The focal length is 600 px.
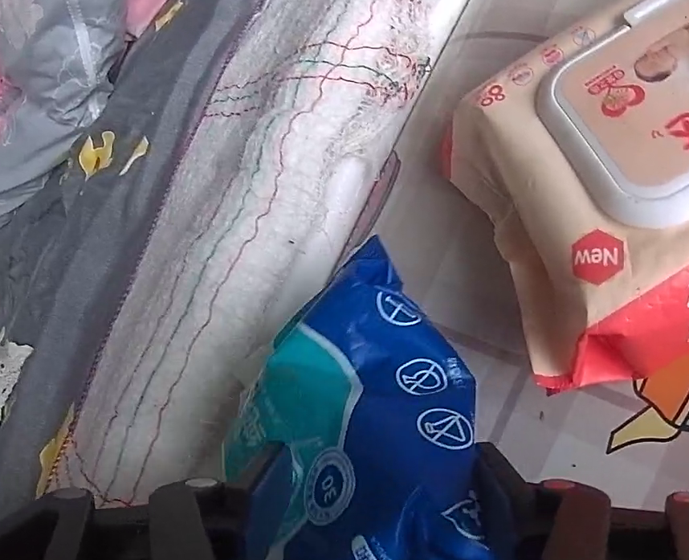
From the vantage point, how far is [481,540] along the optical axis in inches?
4.10

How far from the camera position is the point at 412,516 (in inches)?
4.42

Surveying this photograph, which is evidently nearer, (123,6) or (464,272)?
(464,272)

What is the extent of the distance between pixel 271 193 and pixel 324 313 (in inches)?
4.75

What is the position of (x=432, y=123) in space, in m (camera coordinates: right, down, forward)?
(0.041, -0.075, 0.279)

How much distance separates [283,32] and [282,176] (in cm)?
14.4

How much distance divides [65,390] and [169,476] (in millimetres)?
151

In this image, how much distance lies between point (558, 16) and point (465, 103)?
0.10 meters

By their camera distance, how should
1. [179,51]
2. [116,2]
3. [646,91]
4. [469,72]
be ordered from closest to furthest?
[646,91] → [469,72] → [179,51] → [116,2]

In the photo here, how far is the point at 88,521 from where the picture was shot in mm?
77

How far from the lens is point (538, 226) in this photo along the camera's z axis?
0.17m

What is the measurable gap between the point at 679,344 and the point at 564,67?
97 mm

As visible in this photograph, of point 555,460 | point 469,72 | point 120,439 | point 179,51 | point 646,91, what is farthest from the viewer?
point 179,51

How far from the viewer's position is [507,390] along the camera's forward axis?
0.21 metres

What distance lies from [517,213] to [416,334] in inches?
2.88

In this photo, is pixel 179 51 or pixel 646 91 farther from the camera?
pixel 179 51

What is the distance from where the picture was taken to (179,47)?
19.67 inches

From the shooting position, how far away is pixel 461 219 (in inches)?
9.74

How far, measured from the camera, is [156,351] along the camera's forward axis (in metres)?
0.26

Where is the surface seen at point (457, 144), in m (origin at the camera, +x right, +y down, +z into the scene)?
(0.042, -0.052, 0.223)

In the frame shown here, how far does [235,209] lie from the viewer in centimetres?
27.0

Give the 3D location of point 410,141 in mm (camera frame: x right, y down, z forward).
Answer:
(31, -67, 284)

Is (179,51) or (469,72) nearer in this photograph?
(469,72)
